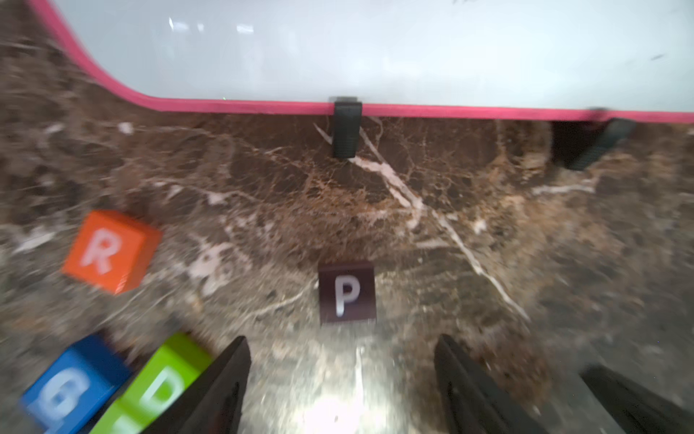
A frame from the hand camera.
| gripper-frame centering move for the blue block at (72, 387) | 128 mm to the left / 34 mm down |
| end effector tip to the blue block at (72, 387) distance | 132 mm |
